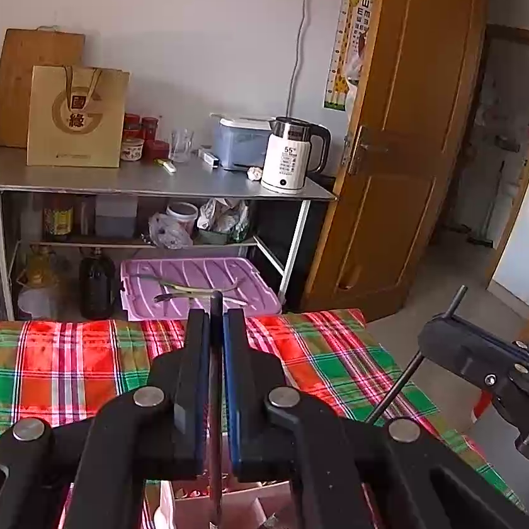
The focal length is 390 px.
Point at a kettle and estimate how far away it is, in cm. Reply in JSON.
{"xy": [287, 155], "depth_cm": 122.8}
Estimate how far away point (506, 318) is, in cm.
209.8
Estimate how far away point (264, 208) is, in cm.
167.5
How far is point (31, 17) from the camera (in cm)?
116.4
